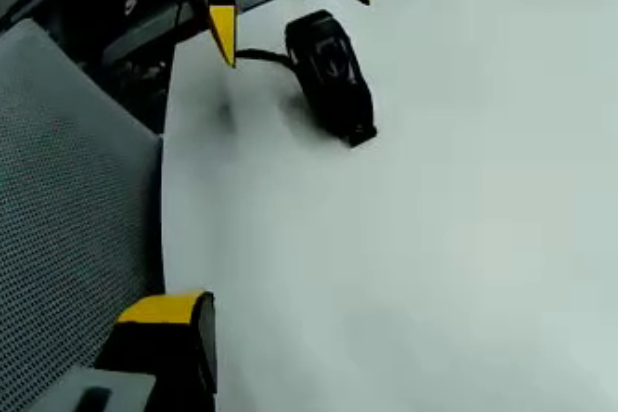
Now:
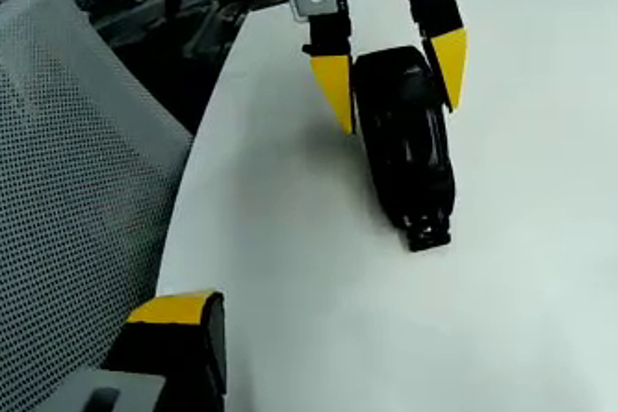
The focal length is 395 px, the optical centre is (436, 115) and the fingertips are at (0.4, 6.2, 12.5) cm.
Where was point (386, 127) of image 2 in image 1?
[317, 60]
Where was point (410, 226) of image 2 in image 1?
[343, 134]
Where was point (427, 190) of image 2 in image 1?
[353, 100]
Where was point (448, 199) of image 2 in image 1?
[368, 106]
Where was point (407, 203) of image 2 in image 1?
[337, 116]
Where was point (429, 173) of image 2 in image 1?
[351, 87]
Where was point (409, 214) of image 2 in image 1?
[340, 125]
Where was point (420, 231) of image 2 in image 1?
[353, 130]
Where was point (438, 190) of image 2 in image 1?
[360, 97]
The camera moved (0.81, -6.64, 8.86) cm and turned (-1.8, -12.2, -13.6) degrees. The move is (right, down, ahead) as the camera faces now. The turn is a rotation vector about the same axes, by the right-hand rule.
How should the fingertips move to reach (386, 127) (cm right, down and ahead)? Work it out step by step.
Same point in image 1: (317, 60)
Lens distortion: small
With the camera's turn undone = (317, 60) rotated by (1.8, 12.2, 13.6) degrees = (420, 34)
Shift in y = 34 − 127 = -93 px
Pixels from centre = 34 − 115 = -81 px
Depth = (focal length × move down − pixels from centre × move ahead) / shift = (395 × (-6.64) − (-81) × 8.86) / (-93) = (-2622.8 − (-717.66)) / (-93) = -1905.14 / (-93) = 20.5 cm
Right of the camera = (x − centre x) × depth / focal length = (386 − 436) × 20.5 / 395 = -2.6 cm
Down from the camera = (y − centre y) × depth / focal length = (127 − 115) × 20.5 / 395 = 0.6 cm
From the fingertips = (right, down, depth) − fingertips = (-2.6, 0.6, 20.5) − (0.4, 6.2, 12.5) = (-3.0, -5.6, 8.0) cm
If I closed now, would that point be between the fingertips? no
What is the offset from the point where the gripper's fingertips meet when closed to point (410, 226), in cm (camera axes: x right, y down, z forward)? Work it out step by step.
Same point in image 1: (343, 134)
Lens distortion: small
With the camera's turn undone = (343, 134) rotated by (1.8, 12.2, 13.6) degrees = (428, 109)
Shift in y = 109 − 226 = -117 px
Pixels from centre = 109 − 115 = -6 px
Depth = (focal length × move down − pixels from centre × move ahead) / shift = (395 × (-6.64) − (-6) × 8.86) / (-117) = (-2622.8 − (-53.16)) / (-117) = -2569.64 / (-117) = 22.0 cm
Right of the camera ≈ -1.5 cm
Down from the camera ≈ 6.4 cm
From the fingertips = (right, down, depth) − fingertips = (-1.5, 6.4, 22.0) − (0.4, 6.2, 12.5) = (-1.9, 0.2, 9.5) cm
If I closed now, would that point be between the fingertips? no
